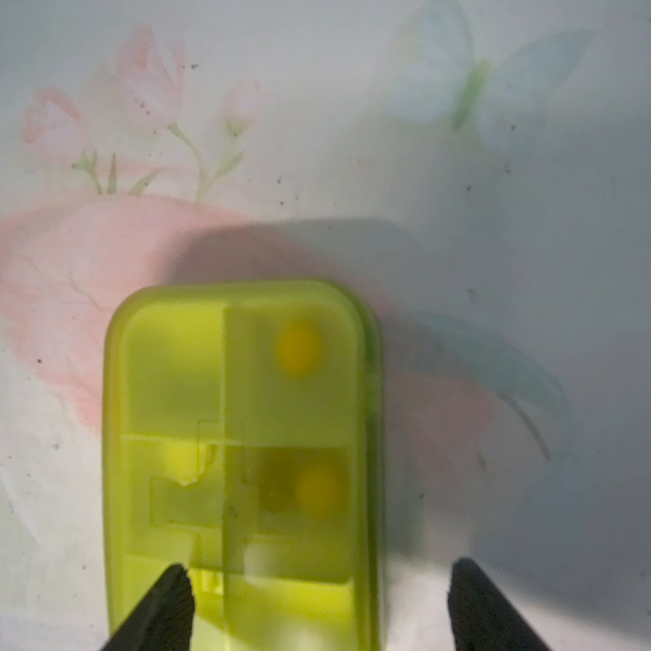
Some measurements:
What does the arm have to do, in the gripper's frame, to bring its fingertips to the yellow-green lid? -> 2.0 cm left, 1.2 cm up and 1.2 cm forward, gripper frame.
